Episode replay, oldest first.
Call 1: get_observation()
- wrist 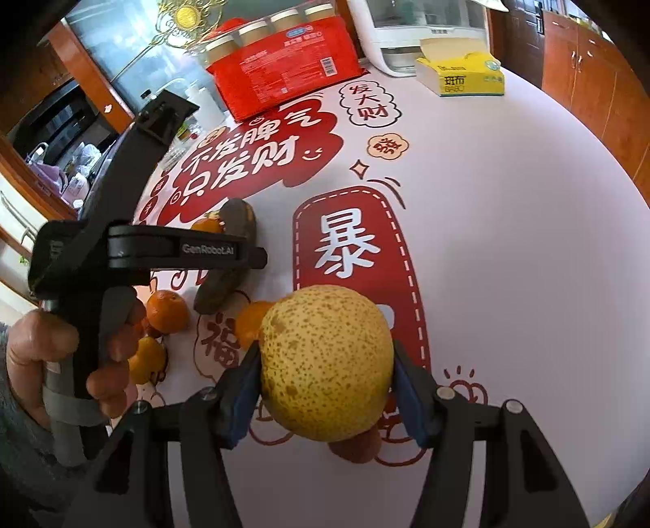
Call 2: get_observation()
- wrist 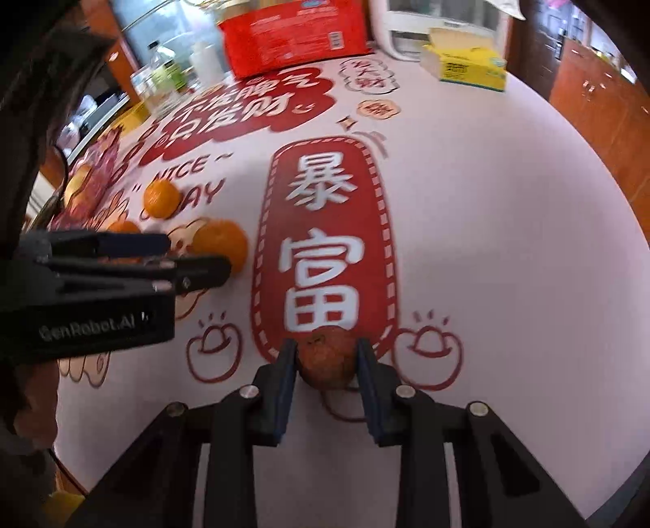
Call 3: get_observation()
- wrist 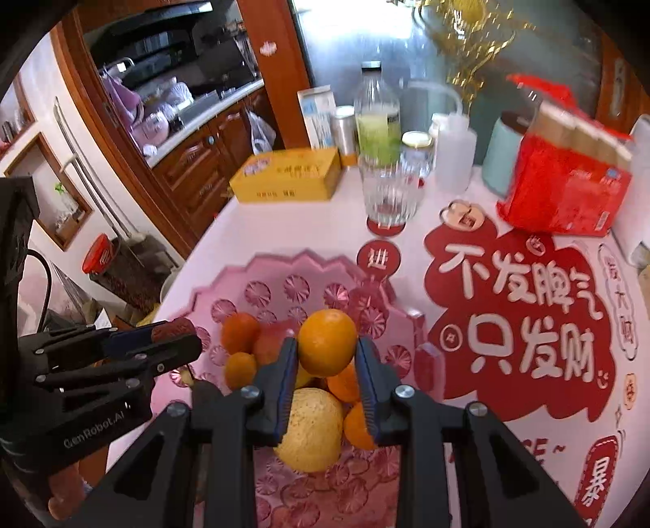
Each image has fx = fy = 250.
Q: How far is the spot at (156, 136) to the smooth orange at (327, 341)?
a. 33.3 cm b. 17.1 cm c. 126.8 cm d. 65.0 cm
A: c
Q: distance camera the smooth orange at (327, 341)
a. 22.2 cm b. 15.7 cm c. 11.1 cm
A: c
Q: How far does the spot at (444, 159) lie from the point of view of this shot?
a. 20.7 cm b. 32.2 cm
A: b
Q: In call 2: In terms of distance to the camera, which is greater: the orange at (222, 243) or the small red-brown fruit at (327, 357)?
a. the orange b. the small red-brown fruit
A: a
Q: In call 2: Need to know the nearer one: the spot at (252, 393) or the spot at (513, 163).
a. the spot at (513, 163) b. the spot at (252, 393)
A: b
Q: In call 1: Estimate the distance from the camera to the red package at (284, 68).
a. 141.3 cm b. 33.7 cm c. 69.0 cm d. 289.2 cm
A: b
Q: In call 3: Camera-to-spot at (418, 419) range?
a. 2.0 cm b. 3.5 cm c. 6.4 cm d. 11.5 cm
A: c
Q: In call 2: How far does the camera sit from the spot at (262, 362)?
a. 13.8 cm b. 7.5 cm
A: a
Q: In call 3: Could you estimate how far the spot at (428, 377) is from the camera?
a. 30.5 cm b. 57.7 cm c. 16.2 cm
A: c
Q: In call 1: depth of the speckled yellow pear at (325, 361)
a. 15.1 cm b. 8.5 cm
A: b
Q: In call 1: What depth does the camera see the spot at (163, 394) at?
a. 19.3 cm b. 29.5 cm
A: a
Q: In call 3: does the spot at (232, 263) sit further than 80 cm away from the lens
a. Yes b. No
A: b
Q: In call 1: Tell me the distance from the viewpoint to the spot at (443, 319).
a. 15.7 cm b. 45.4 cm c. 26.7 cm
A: a
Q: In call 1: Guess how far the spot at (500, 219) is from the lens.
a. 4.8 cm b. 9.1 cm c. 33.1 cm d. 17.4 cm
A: d
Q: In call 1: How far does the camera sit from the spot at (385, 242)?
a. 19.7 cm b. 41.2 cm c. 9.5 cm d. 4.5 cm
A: a
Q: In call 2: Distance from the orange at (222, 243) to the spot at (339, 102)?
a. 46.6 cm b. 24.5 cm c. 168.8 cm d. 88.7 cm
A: b
